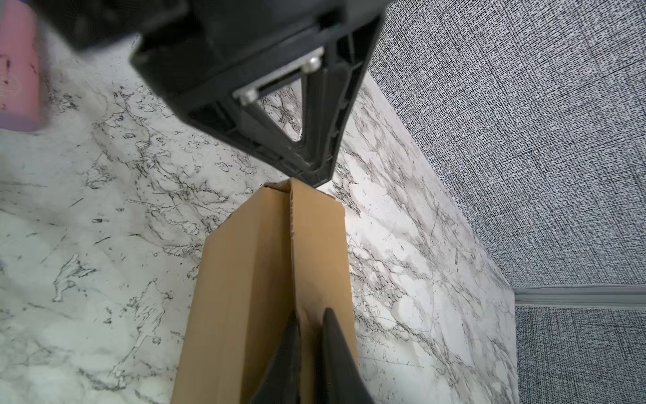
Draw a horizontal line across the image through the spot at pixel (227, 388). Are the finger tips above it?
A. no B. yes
B. yes
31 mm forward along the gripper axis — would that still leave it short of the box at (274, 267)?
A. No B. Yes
A. No
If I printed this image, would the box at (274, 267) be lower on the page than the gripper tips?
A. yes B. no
B. no
